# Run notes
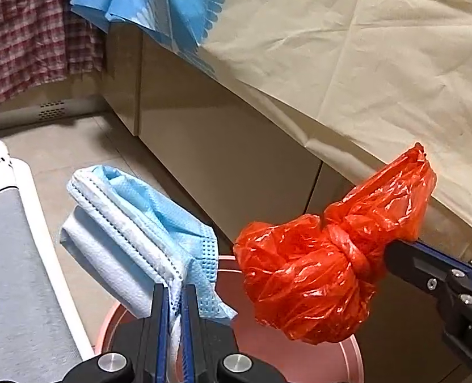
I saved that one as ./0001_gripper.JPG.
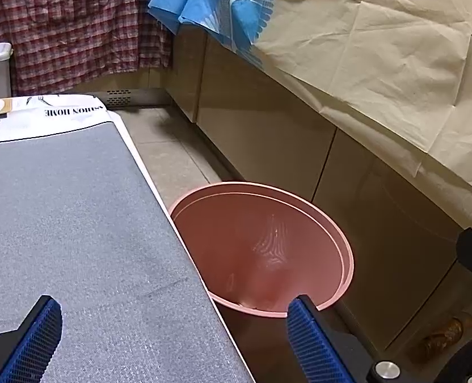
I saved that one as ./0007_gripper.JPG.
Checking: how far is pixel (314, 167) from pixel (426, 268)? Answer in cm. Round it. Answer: 29 centimeters
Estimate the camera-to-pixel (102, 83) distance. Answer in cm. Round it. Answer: 129 centimeters
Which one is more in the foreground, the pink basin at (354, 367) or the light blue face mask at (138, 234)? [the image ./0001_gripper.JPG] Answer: The light blue face mask
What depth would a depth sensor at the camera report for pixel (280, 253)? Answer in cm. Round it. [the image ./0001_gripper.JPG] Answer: 18 centimeters
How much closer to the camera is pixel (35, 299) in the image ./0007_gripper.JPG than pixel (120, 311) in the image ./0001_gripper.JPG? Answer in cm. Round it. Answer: 5 centimeters
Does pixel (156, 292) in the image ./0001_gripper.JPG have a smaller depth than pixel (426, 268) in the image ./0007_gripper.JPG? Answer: Yes
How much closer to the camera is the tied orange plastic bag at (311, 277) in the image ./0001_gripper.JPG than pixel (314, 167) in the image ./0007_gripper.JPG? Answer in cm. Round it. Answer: 48 centimeters
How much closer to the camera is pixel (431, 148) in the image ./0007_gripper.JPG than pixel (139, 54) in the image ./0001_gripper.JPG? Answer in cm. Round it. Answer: 47 centimeters
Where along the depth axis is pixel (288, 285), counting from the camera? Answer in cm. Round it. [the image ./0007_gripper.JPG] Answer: 56 centimeters
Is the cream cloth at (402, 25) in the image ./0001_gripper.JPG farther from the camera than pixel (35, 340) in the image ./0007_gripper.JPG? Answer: Yes
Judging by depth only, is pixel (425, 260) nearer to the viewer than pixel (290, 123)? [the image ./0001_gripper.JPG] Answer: Yes
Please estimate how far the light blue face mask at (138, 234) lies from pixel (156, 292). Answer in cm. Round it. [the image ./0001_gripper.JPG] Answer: 3 centimeters
